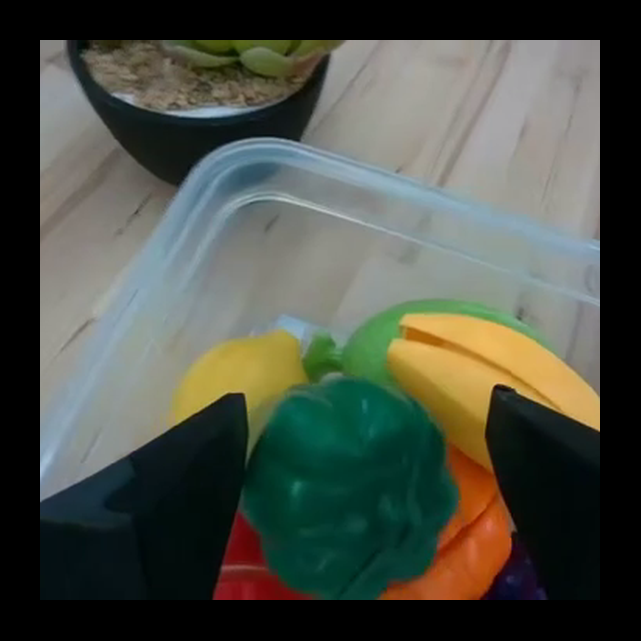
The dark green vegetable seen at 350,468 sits 0.10 m from the camera.
